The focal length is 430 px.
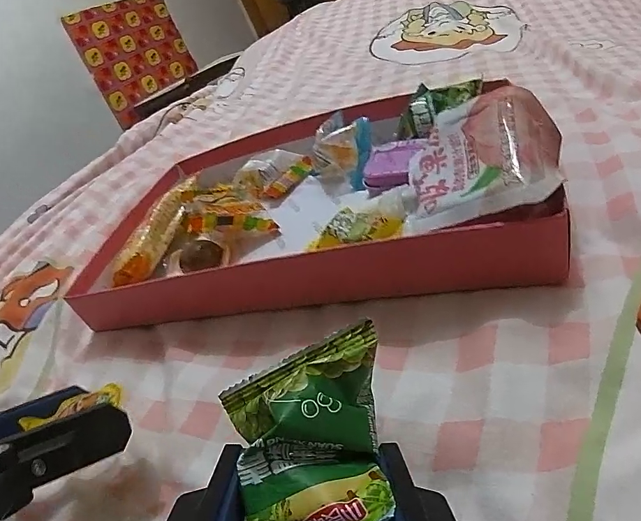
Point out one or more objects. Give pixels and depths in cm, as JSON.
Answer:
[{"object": "green snack packet", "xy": [313, 443], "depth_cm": 10.3}, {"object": "red shallow box", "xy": [382, 281], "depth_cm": 16.8}]

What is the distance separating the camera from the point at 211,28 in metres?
2.82

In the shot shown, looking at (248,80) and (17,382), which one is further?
(248,80)

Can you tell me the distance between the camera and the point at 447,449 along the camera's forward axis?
0.12m

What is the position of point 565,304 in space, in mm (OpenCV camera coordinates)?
(90, 13, 140)

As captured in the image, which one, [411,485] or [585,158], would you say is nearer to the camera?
[411,485]

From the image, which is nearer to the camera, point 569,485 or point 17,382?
point 569,485

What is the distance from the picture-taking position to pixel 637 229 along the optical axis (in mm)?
150

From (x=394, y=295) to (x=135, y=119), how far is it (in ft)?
7.67

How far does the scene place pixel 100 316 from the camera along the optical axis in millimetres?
237

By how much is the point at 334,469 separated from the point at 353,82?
533 millimetres

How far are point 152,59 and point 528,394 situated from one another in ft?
8.87

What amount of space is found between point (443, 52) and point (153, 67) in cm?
223.3

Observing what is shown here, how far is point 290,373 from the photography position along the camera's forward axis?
0.11m

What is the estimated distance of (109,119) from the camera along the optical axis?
1.95 meters

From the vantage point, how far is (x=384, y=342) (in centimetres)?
16.2

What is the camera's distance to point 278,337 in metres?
0.19

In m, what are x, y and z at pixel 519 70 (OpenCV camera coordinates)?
(0.213, -0.218, 0.403)
